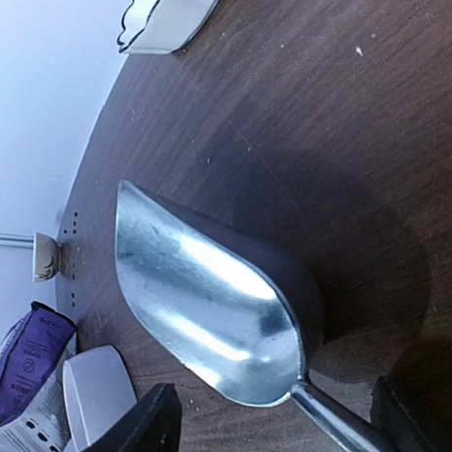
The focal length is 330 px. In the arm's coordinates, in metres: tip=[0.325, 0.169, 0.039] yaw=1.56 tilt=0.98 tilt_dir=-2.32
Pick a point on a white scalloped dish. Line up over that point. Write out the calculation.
White scalloped dish: at (160, 22)
Going straight down, the gripper lands at: (274, 401)
Gap right in the image ≈ -0.102 m
Gap up in the image ≈ 0.217 m
Image right, in the arm's axes = (cos(yaw), sin(yaw)) = (cos(1.56), sin(1.56)) = (0.011, 1.000)
Image up, in the arm's axes = (-sin(yaw), cos(yaw)) = (-1.000, 0.011)
Move = gap right · image right + gap up · image up = -0.102 · (0.011, 1.000) + 0.217 · (-1.000, 0.011) = (-0.218, -0.100) m
Target = tip + move = (0.325, 0.169) + (-0.218, -0.100) = (0.107, 0.069) m
Distance to move = √((-0.218)² + (-0.100)²) = 0.240 m
Lined up before moving (within 0.02 m)? 0.240 ≥ 0.02, so no
